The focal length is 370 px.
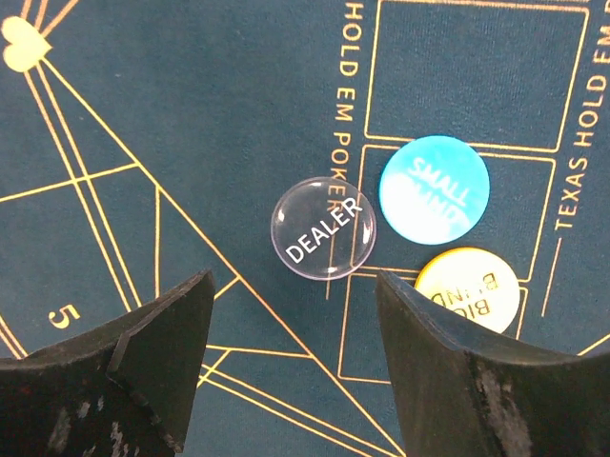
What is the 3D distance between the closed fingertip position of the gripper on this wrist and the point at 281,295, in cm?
4.6

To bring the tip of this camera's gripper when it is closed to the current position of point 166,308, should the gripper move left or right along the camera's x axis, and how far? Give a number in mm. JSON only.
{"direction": "left", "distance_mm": 33}

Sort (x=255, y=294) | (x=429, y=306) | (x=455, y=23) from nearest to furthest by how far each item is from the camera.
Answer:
(x=429, y=306)
(x=455, y=23)
(x=255, y=294)

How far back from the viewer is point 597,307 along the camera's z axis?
0.184 meters

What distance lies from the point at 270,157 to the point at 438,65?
87 mm

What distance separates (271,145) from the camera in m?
0.177

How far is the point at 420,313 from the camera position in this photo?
0.314 feet

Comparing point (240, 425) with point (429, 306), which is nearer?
point (429, 306)

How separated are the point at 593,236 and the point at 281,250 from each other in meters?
0.150

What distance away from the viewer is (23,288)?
0.200 meters

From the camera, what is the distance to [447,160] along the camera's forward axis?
17.0 cm

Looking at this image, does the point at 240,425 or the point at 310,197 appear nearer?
the point at 310,197

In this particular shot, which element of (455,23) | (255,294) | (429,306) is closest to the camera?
(429,306)

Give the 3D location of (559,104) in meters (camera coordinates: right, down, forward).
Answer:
(0.113, -0.057, 0.165)

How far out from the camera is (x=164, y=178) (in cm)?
18.3

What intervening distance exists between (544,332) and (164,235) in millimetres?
200

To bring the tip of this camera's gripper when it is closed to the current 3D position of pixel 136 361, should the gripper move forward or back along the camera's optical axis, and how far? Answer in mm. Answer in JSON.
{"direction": "back", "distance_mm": 66}

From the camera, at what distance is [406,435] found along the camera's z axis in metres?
0.101

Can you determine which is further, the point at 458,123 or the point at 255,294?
the point at 255,294

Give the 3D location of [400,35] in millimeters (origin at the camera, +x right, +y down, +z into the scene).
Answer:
(41, -86, 164)

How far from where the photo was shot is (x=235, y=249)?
0.189 meters

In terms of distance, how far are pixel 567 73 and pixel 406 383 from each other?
0.154 m

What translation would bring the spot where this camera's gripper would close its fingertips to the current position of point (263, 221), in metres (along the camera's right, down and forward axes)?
(-0.016, -0.024, 0.036)

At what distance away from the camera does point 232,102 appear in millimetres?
174

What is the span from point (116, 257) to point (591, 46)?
24.3cm

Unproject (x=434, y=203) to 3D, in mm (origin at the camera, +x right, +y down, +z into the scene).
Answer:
(58, -13, 173)

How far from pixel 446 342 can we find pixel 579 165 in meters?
0.145
